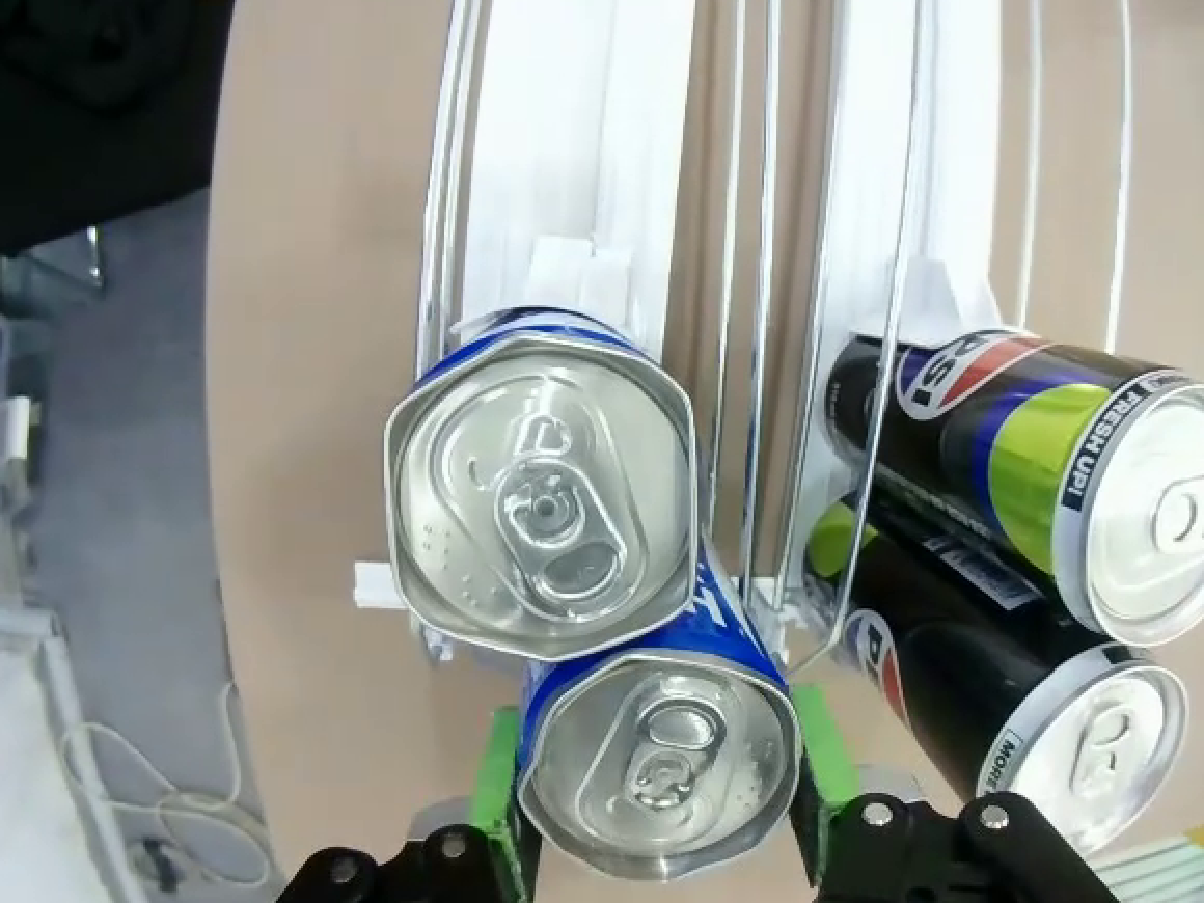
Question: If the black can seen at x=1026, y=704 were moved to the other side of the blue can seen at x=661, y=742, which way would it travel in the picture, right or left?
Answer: Left.

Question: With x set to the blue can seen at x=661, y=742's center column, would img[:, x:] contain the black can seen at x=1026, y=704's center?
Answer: Yes.

